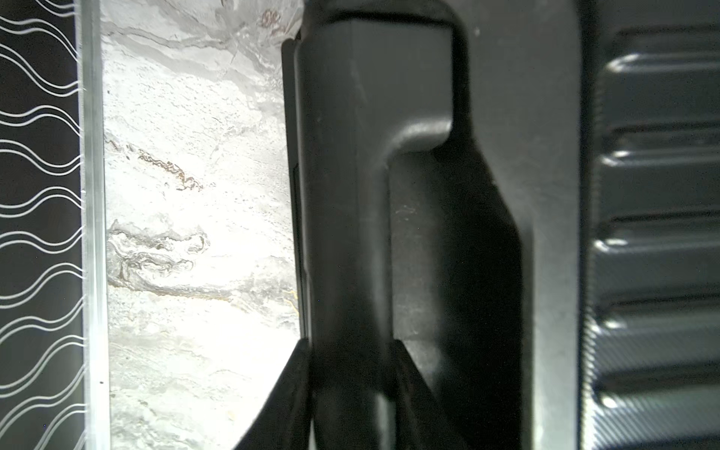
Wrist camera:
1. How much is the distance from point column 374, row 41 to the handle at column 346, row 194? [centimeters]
Roughly 3.9 cm.
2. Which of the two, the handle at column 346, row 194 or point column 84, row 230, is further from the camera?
Point column 84, row 230 is the more distant one.
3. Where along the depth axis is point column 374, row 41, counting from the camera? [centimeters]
Approximately 6.8 cm.
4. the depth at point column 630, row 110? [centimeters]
Looks like 7.4 cm.
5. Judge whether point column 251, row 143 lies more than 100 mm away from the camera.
Yes.
